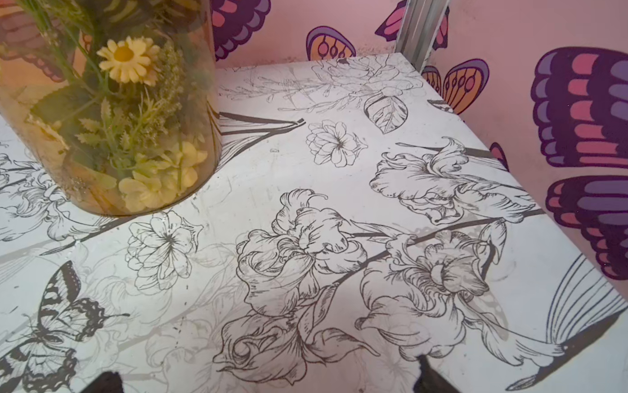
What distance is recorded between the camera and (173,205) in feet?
0.749

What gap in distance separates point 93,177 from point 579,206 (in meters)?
0.386

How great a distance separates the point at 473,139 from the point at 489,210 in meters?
0.084

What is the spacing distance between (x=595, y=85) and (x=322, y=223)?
0.771 ft

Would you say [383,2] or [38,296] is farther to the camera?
[383,2]

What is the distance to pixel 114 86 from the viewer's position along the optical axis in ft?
0.512

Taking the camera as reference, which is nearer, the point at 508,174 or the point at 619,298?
the point at 619,298

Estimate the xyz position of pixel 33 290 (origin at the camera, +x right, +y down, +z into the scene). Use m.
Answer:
(-0.183, 0.057, 0.170)

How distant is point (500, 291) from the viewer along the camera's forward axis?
0.716ft

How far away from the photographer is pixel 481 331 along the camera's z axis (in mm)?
198

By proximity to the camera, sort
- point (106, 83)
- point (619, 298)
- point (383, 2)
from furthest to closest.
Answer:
point (383, 2) → point (619, 298) → point (106, 83)

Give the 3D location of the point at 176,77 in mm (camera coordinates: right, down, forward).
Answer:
(-84, -67, 178)

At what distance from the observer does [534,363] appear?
7.49 inches

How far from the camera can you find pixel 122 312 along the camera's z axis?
0.559 ft

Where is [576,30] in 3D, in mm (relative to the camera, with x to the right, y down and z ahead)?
(205, -122, 286)

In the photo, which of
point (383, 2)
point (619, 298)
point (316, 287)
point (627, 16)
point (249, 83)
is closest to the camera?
point (316, 287)

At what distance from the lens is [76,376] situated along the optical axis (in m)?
0.145

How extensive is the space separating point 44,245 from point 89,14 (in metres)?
0.154

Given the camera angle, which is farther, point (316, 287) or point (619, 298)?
point (619, 298)

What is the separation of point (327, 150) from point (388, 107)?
97mm

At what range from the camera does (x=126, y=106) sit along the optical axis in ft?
0.542

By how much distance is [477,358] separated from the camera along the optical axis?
18.7 centimetres

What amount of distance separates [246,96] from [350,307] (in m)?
0.240
